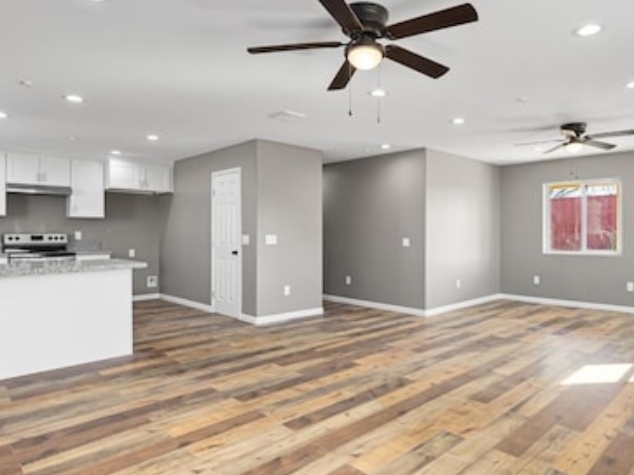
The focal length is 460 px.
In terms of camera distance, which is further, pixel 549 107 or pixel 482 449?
pixel 549 107

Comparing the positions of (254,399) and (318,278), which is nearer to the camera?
(254,399)

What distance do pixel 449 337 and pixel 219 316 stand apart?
329 cm

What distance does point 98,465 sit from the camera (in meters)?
2.57

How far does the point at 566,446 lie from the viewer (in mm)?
2430

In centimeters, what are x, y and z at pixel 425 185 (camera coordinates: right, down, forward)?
(161, -75, 647)

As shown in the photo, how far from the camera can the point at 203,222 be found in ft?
24.2

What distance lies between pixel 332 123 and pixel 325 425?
3.32 m

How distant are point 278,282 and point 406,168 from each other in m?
2.52

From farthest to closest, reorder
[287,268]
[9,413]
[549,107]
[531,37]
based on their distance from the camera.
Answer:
[287,268] > [549,107] > [9,413] > [531,37]

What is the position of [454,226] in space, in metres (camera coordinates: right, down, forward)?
(2.22, -0.18, 6.98)

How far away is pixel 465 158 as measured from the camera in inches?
281

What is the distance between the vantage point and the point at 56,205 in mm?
7949

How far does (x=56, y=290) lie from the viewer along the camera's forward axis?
434 cm

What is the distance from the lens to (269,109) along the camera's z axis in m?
4.61

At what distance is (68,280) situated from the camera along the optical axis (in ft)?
14.5

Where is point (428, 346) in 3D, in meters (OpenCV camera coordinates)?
(1.21, 1.15, 4.72)

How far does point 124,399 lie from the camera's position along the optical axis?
11.6 ft

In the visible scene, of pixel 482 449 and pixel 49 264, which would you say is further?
pixel 49 264

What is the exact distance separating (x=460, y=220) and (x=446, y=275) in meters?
0.94

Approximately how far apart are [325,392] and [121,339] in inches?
89.4

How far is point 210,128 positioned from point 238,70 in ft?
6.90

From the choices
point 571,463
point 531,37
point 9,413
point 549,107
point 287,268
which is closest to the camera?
point 571,463
